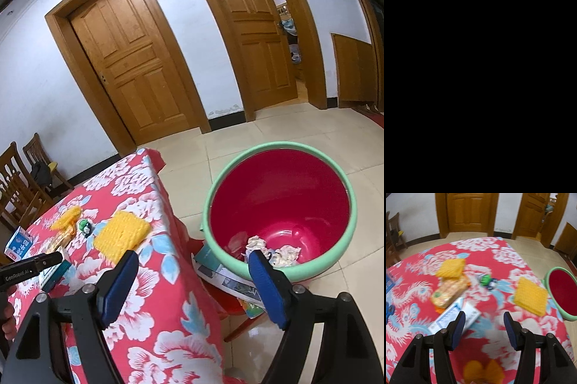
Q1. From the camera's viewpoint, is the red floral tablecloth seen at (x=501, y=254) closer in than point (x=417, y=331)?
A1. no

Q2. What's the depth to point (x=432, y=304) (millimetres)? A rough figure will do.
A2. 175

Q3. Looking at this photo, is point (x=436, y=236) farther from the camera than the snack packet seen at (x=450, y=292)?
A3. yes

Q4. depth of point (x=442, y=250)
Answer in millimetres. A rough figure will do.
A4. 281

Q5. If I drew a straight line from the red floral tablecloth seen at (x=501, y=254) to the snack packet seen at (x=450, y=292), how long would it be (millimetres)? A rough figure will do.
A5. 202

